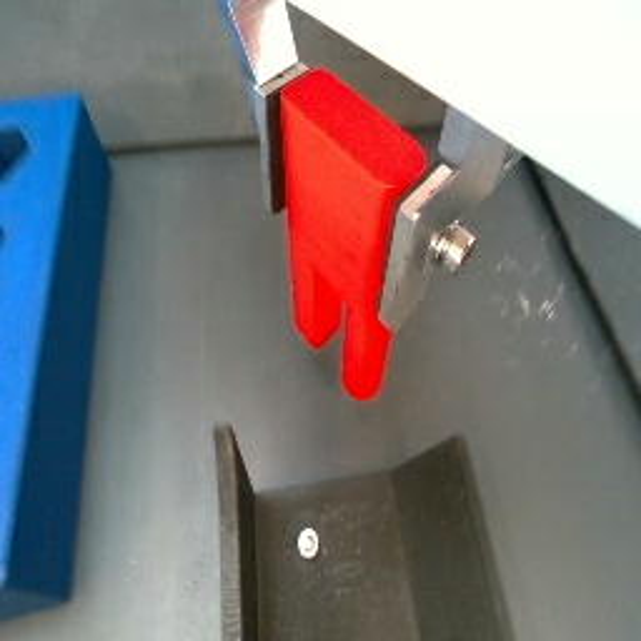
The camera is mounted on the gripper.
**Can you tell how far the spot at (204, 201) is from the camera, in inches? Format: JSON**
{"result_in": 11.3}

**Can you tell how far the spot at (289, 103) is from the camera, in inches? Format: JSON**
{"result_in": 5.1}

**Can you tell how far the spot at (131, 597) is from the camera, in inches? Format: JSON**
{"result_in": 7.2}

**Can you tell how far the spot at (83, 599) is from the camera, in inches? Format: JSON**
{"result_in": 7.2}

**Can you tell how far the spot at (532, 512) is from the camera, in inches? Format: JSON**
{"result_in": 7.8}

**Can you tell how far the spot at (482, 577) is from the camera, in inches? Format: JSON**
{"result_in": 6.1}

